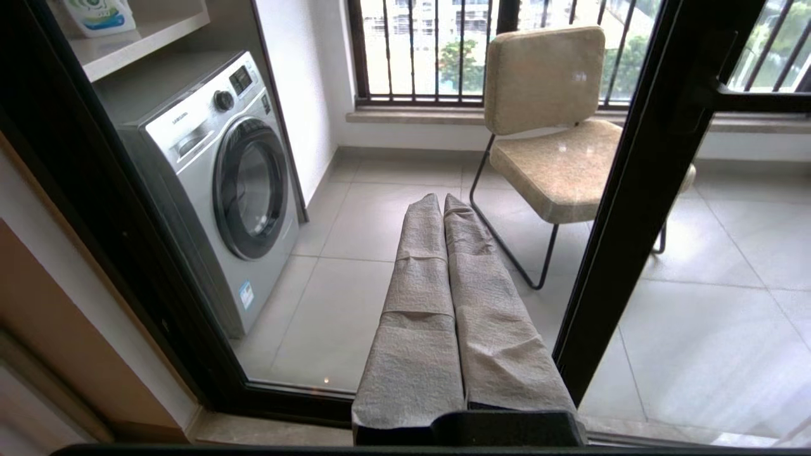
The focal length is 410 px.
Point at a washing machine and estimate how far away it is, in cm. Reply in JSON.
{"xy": [187, 102], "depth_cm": 104.8}
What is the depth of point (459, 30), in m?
1.909
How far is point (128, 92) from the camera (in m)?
1.066
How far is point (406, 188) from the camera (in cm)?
204.1
